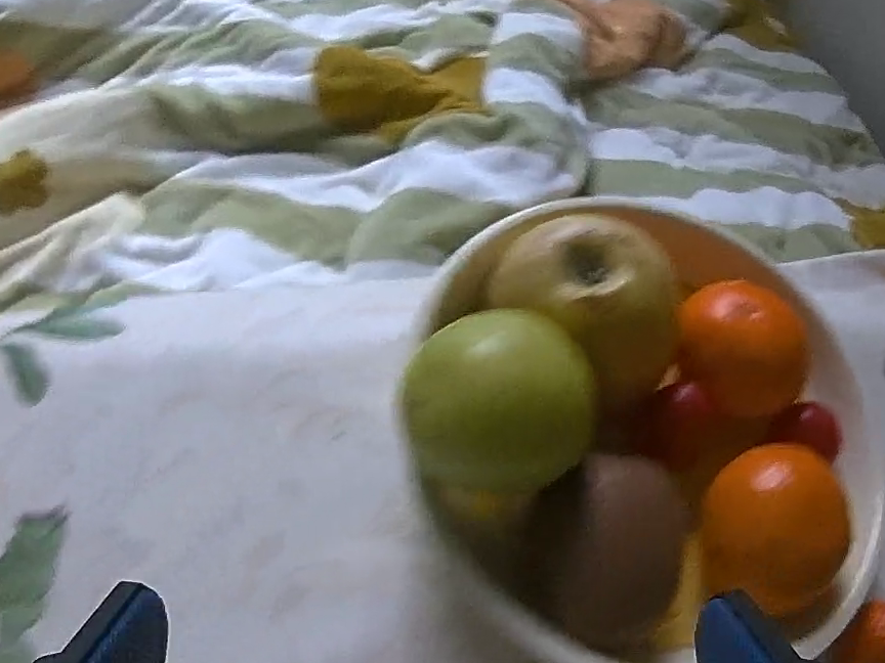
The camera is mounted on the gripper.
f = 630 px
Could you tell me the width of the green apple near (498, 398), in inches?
2.2 in
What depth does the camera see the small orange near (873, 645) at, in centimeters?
18.6 cm
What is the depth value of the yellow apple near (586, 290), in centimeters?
19.4 cm
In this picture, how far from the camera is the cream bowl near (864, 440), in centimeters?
22.2 cm
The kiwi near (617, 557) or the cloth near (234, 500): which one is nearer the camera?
The kiwi
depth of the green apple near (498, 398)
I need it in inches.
6.4 in
